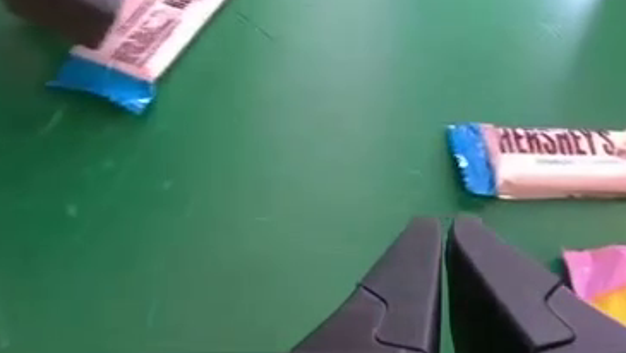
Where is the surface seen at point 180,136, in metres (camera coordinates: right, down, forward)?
(-0.044, -0.014, 0.198)

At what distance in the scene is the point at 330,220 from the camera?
0.19 meters

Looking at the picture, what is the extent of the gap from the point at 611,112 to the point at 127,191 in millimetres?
197

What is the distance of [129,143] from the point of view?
19.4 cm

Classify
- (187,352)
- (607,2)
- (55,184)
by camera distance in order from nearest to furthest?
1. (187,352)
2. (55,184)
3. (607,2)

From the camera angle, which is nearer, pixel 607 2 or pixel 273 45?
pixel 273 45

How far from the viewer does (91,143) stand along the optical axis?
19.2cm

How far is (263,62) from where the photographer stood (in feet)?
0.72

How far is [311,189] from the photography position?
19.2 centimetres

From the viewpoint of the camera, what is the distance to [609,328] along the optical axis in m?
0.06

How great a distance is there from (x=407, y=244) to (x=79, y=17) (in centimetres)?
14.5

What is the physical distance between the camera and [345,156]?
201 mm

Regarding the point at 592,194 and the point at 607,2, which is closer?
the point at 592,194

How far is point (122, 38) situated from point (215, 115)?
0.140 feet

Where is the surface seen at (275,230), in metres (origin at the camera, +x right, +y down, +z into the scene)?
(-0.011, 0.017, 0.182)

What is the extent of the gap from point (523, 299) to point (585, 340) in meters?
0.01

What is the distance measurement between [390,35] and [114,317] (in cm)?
15.3

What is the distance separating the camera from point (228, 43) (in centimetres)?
22.4

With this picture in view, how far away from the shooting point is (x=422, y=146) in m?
0.21

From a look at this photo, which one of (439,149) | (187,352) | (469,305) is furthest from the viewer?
(439,149)

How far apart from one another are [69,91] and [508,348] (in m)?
0.18

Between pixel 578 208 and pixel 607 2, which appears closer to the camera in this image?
pixel 578 208

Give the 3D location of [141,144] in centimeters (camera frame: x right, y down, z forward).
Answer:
(-5.6, -1.1, 19.4)
